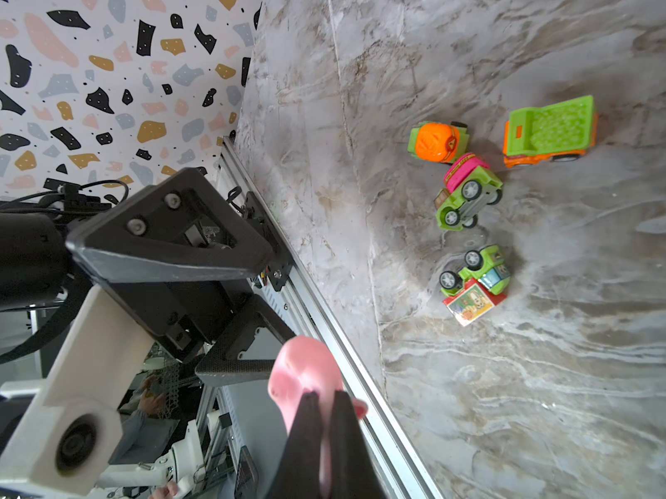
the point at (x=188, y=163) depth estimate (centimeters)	66.8
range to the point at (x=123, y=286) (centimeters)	13.7
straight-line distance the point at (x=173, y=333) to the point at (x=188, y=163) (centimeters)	60.6
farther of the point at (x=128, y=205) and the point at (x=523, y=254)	point at (x=523, y=254)
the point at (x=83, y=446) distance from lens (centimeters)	12.6
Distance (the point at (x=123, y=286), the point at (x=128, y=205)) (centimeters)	3.9
